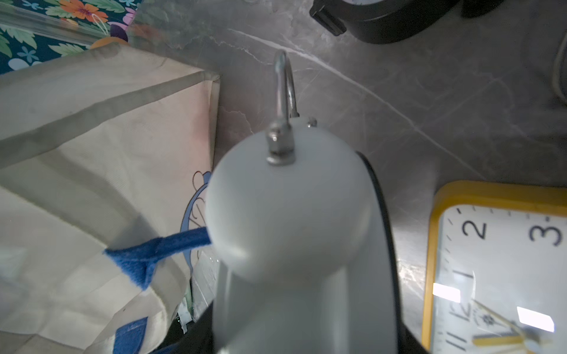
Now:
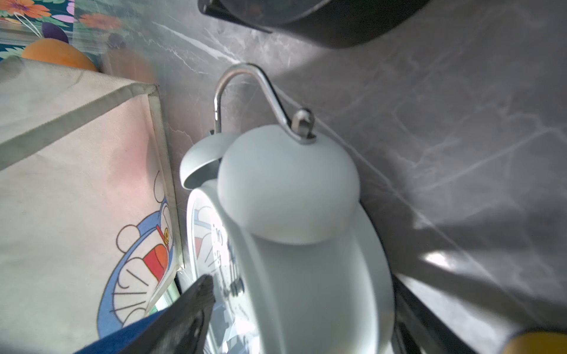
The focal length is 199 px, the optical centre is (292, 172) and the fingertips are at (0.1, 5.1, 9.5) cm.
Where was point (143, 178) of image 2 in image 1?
[207, 142]
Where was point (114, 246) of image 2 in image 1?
[191, 182]
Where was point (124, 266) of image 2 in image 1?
[195, 201]
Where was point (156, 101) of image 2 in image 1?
[217, 87]
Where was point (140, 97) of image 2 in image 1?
[207, 82]
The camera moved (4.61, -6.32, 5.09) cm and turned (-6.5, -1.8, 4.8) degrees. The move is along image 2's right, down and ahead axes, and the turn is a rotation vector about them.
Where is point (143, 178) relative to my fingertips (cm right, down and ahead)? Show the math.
Match in image 1: (207, 142)
Lens distortion: small
Without the rotation = (207, 142) rotated by (6.5, 1.8, -4.8) degrees = (209, 126)
Parallax in x = 209 − 143 = 66 px
Pixels from centre = 209 − 292 = -83 px
Depth = (focal length × move right − pixels from centre × move ahead) ÷ parallax = (199 × 4.61 − (-83) × 5.09) ÷ 66 = (917.39 − (-422.47)) ÷ 66 = 1339.86 ÷ 66 = 20.3 cm
Right of the camera ≈ -15.3 cm
Down from the camera ≈ 0.5 cm
Offset = (right, down, depth) − fingertips = (-15.3, 0.5, 20.3) − (0.1, 5.1, 9.5) = (-15.4, -4.6, 10.8) cm
Between the fingers? no
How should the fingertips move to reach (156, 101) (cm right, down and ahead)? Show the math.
Match in image 1: (217, 87)
Lens distortion: small
Without the rotation = (217, 87) rotated by (6.5, 1.8, -4.8) degrees = (212, 67)
Parallax in x = 212 − 156 = 56 px
Pixels from centre = 212 − 292 = -80 px
Depth = (focal length × move right − pixels from centre × move ahead) ÷ parallax = (199 × 4.61 − (-80) × 5.09) ÷ 56 = (917.39 − (-407.2)) ÷ 56 = 1324.59 ÷ 56 = 23.7 cm
Right of the camera ≈ -16.3 cm
Down from the camera ≈ -8.0 cm
Offset = (right, down, depth) − fingertips = (-16.3, -8.0, 23.7) − (0.1, 5.1, 9.5) = (-16.4, -13.1, 14.2) cm
Between the fingers? no
